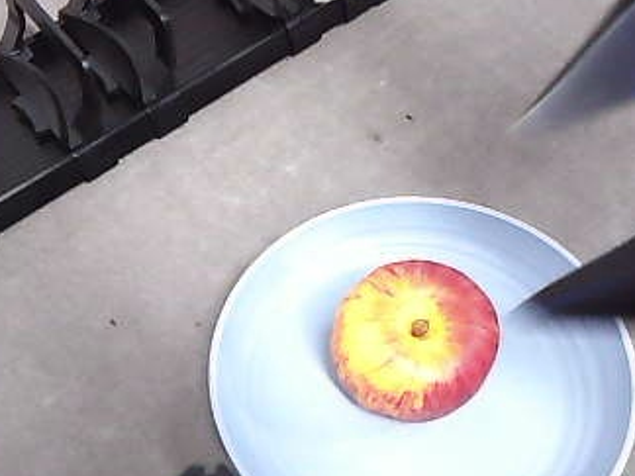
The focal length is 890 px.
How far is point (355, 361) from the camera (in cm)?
41.9
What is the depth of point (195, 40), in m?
0.577
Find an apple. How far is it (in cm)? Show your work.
Position in the image: (416, 333)
Edge pixels: (332, 340), (498, 340)
Size in the image = 498 - 332 = 166 px
True size ≈ 7.7 cm
Distance = focal length · true size / size in the image = 890 · 7.7 / 166 = 41.3 cm
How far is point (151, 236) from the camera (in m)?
0.514
